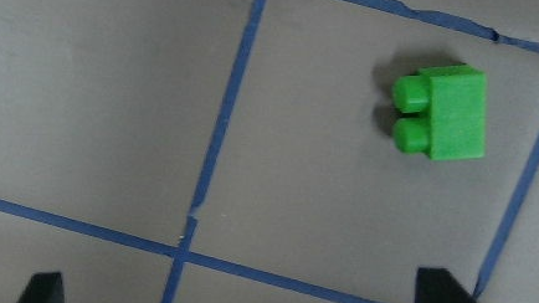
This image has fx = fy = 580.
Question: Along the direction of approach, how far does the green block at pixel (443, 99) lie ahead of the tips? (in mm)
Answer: 250 millimeters

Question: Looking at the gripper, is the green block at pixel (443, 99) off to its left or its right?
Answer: Right

